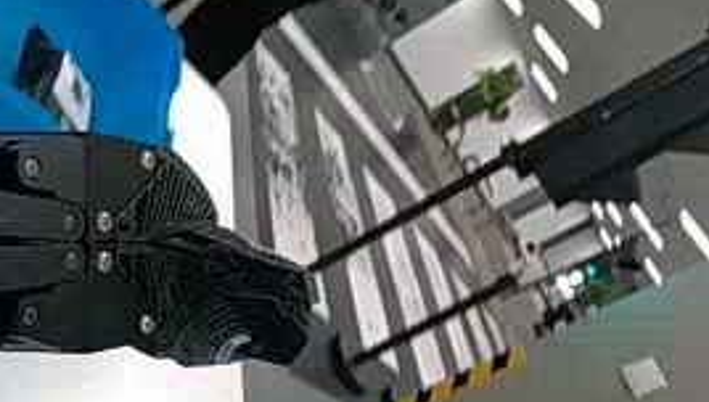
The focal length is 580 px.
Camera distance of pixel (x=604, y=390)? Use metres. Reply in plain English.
About 2.07 meters.

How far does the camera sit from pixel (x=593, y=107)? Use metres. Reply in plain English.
That's 1.94 meters.

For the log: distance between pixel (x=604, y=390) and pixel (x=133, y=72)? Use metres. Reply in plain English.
Around 2.03 meters, point to point.

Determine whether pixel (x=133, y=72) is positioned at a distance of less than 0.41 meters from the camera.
nope

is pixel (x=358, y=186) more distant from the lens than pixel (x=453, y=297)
nope

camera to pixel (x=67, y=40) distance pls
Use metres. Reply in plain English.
Around 0.67 meters.

